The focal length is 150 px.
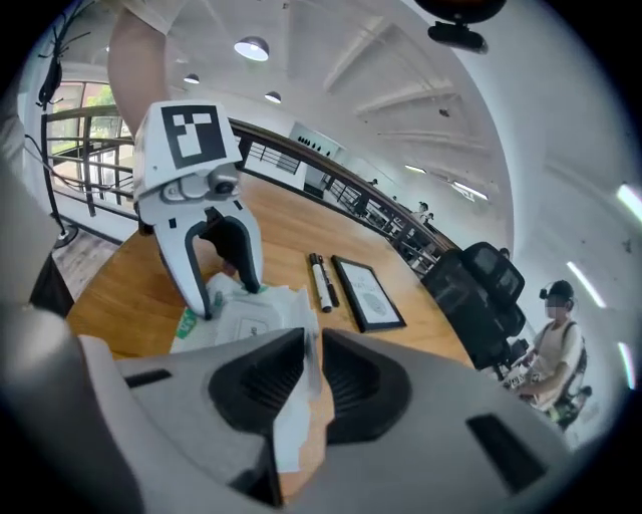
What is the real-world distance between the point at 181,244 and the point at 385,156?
7.07 m

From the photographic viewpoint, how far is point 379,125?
417.8 centimetres

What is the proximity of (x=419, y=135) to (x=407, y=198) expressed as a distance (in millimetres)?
2835

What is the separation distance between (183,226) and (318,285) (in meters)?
0.23

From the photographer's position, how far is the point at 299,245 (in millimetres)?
374

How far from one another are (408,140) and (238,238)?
20.773 feet

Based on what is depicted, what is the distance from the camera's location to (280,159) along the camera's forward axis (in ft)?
17.27

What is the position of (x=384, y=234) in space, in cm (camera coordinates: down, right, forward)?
(-17.4, 56.7, 115.7)

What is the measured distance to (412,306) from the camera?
431 mm

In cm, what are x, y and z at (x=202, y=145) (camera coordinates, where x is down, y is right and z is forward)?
(-9.1, -9.2, 9.0)

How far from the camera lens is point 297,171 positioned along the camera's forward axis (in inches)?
212.82

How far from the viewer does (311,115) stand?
424.5 centimetres

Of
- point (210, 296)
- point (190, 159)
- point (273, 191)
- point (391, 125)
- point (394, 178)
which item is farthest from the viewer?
point (394, 178)

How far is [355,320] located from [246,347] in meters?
0.24

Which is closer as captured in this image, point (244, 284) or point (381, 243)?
point (244, 284)

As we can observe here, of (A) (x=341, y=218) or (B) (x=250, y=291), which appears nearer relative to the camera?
(B) (x=250, y=291)

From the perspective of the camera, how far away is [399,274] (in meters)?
0.59

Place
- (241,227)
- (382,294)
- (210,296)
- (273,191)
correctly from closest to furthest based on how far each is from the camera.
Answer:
(210,296)
(241,227)
(382,294)
(273,191)

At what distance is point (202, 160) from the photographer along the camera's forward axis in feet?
0.31

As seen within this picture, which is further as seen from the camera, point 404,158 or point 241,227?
point 404,158

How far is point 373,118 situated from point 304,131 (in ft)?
8.31

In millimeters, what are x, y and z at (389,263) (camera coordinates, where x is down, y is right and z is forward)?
(34, 329, 623)

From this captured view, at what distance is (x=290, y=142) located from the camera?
0.67 meters
